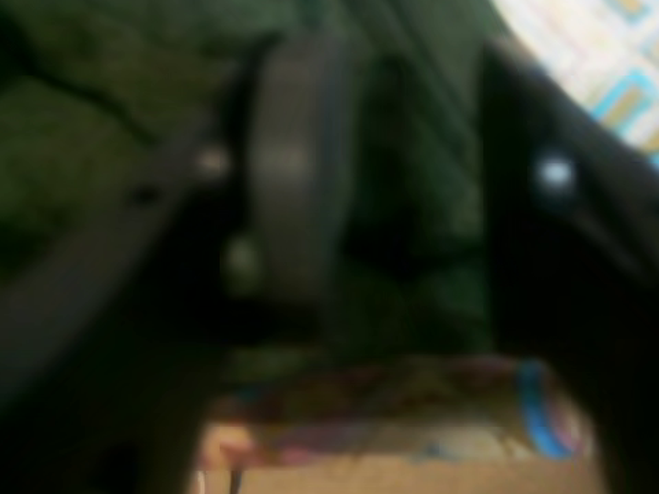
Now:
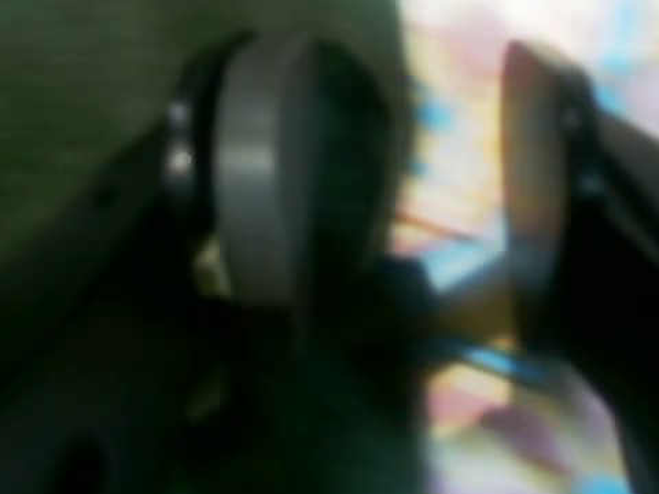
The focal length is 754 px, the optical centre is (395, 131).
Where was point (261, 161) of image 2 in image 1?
moved
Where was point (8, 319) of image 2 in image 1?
on the gripper
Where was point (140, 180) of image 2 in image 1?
on the gripper
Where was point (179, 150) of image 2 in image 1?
on the gripper
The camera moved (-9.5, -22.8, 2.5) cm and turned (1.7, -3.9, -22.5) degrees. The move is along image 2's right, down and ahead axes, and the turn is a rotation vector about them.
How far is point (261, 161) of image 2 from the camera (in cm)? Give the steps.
Same point in image 1: it moved, so can't triangulate
Depth ~ 8.5 cm
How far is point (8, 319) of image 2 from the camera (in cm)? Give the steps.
Same point in image 1: it moves with the camera, so can't triangulate
Depth ~ 6.6 cm
